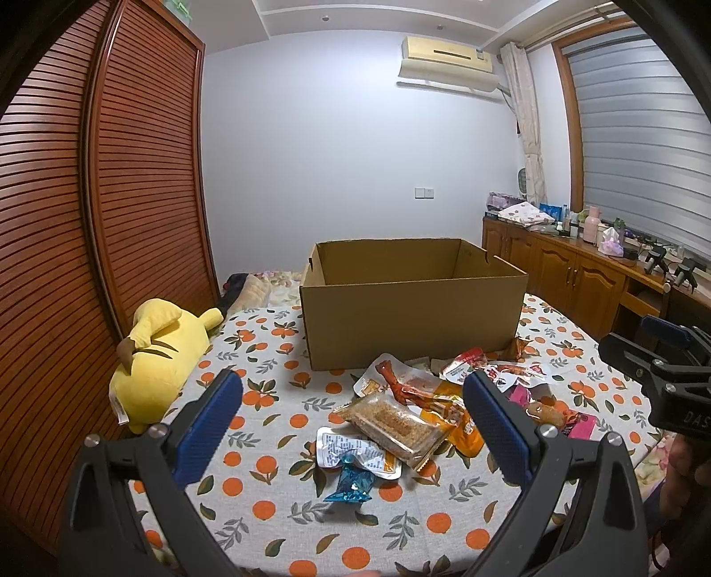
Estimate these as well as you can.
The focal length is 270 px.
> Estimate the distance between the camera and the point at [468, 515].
0.16 metres.
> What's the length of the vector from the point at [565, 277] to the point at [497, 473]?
1.64 metres.
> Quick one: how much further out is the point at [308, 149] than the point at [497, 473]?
1.75 metres.
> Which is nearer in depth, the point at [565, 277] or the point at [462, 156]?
The point at [565, 277].
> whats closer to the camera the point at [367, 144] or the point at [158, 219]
The point at [158, 219].
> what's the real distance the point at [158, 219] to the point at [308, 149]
1.49 metres.
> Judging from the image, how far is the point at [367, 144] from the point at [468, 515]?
2.29 metres.
